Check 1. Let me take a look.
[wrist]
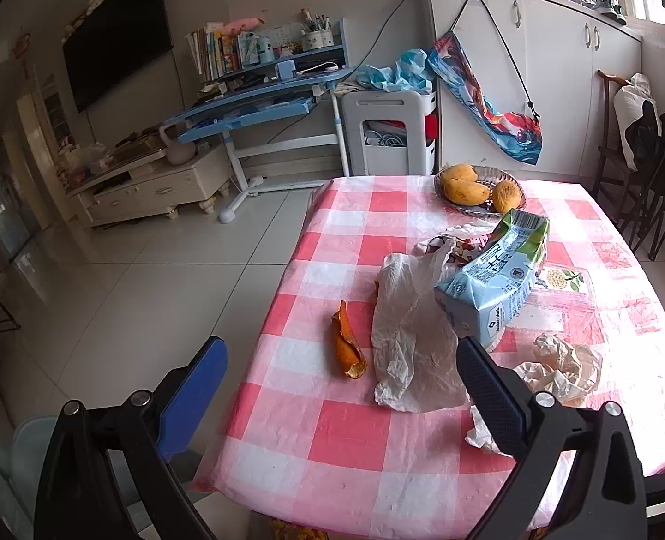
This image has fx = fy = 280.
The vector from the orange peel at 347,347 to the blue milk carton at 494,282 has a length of 13.0 centimeters.
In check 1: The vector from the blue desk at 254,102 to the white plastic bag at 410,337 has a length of 108.2 centimeters.
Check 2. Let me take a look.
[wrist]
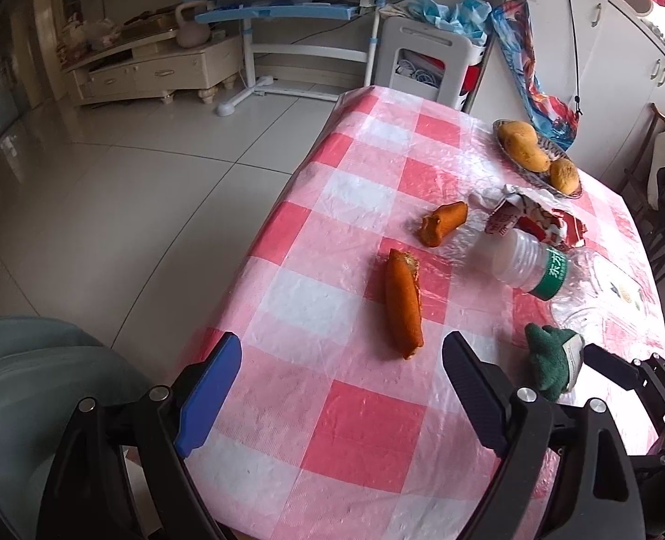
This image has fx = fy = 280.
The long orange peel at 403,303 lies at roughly 16.0 centimeters from the camera.
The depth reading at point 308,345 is 16.0 centimeters.
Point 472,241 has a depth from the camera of 21.3 centimeters.
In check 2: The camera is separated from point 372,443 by 13.2 centimeters.
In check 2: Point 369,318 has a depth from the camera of 17.3 centimeters.
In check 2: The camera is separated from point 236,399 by 13.8 centimeters.
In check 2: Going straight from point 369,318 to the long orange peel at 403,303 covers 2.4 centimeters.
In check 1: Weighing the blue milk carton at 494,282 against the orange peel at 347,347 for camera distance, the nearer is the blue milk carton.
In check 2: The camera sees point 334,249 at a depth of 19.7 centimeters.
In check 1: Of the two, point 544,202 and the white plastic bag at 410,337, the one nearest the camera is the white plastic bag at 410,337.
